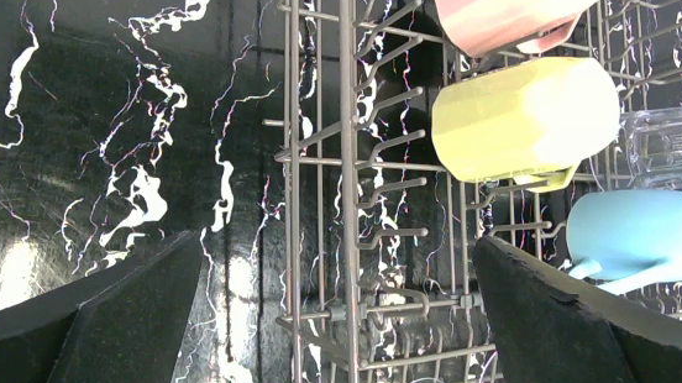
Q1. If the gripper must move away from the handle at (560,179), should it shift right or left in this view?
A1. left

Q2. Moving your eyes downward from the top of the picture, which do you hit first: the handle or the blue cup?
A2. the handle

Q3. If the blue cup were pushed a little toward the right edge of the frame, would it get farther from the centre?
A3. yes

